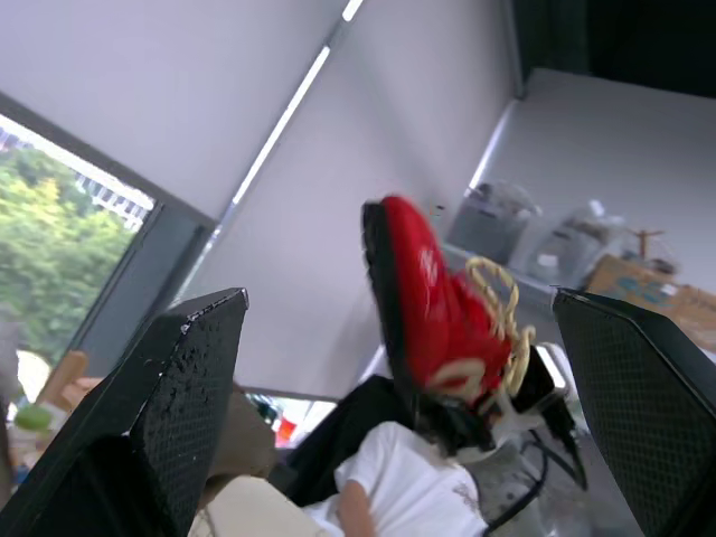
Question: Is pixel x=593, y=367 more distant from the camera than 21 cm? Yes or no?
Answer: no

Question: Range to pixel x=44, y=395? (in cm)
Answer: The depth is 56.4 cm.

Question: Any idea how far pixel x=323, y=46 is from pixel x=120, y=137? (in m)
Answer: They're about 0.676 m apart.

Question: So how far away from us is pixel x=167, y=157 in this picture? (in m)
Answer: 1.026 m, roughly.

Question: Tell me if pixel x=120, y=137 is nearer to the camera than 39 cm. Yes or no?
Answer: no

